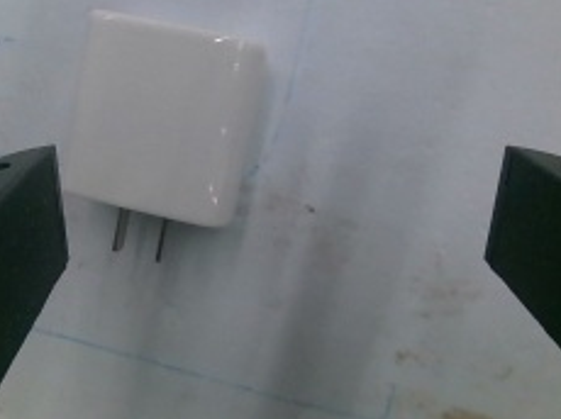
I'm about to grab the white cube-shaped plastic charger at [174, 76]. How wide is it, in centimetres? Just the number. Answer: 4.8
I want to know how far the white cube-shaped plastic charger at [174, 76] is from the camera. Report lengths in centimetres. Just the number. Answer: 13.8
